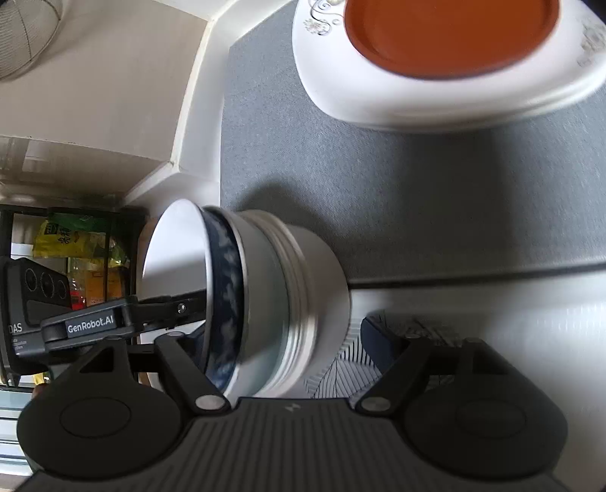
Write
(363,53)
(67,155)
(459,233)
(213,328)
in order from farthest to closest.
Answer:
(67,155)
(363,53)
(459,233)
(213,328)

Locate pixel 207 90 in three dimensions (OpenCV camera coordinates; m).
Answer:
(-0.099, -0.187, 0.274)

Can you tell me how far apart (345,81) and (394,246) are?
103mm

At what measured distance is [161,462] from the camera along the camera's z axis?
36 millimetres

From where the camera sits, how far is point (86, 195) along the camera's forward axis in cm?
40.4

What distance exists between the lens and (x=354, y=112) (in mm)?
134

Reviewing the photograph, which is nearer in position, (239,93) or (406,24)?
(406,24)

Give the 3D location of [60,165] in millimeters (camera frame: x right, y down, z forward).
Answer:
(-281, -106, 240)

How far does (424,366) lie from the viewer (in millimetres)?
72

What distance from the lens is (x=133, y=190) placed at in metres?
0.390

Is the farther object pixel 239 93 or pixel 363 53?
pixel 239 93

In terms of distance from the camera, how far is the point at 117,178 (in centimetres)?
32.1

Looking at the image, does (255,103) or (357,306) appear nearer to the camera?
(357,306)

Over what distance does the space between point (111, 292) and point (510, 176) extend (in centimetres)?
58.6

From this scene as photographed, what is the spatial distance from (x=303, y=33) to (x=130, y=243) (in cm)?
48.7

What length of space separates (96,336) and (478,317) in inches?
7.68

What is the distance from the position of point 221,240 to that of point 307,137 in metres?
0.123

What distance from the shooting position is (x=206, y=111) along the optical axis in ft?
0.913

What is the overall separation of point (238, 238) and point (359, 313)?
84mm

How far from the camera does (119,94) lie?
0.215m

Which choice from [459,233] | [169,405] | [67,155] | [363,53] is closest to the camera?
[169,405]

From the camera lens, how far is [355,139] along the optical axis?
0.168m

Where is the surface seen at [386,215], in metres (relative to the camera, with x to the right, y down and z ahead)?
(0.051, -0.021, 0.151)
